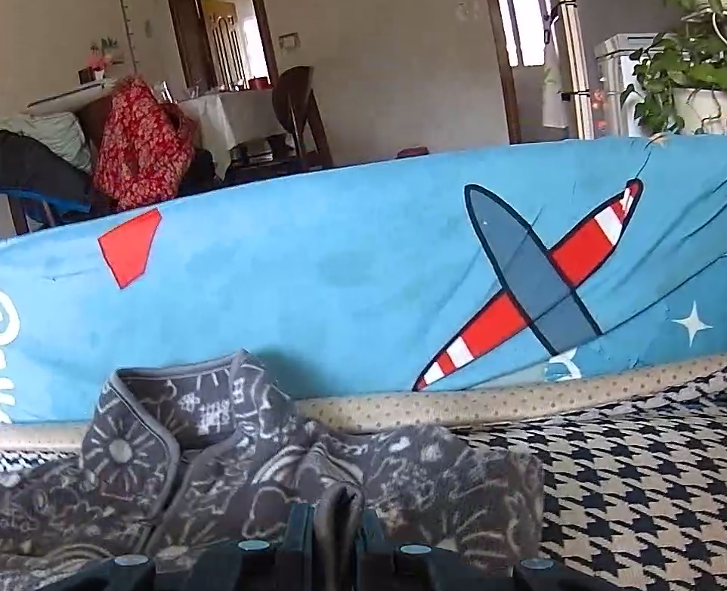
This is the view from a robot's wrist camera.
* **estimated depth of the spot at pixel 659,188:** 35cm
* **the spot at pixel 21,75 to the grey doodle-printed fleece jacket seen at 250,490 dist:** 280cm
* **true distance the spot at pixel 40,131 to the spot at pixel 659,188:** 209cm
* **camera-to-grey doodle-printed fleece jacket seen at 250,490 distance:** 30cm
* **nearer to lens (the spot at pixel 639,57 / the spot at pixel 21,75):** the spot at pixel 639,57
